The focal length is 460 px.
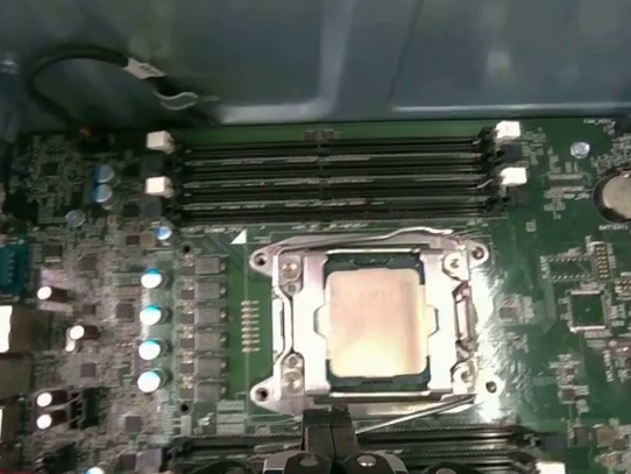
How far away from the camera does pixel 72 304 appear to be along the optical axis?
19.2 cm

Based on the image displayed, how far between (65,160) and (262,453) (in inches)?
6.06

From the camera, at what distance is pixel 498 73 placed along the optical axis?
0.605 feet

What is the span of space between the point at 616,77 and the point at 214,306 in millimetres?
188

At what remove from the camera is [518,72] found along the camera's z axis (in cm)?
18.4

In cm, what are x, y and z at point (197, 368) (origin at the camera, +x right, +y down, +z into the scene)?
(-4.7, 5.3, 18.1)

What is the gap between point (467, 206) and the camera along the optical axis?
20.2 centimetres

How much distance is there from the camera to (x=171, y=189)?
189 mm

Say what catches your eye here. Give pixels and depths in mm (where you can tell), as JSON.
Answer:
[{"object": "cpu cover", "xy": [293, 313], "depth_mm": 189}, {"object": "thin wire locking lever", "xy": [364, 238]}]

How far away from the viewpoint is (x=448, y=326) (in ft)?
0.62

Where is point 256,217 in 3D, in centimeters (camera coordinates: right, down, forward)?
(-2.6, -0.8, 20.0)

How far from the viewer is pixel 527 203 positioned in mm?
192

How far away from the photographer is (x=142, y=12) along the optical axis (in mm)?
144

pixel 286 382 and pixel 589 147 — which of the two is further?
pixel 589 147

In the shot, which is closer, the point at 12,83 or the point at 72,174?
the point at 12,83

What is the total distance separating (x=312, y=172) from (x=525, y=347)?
0.12 m

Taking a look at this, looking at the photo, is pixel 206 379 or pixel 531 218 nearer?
pixel 206 379

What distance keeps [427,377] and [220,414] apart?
0.279 feet
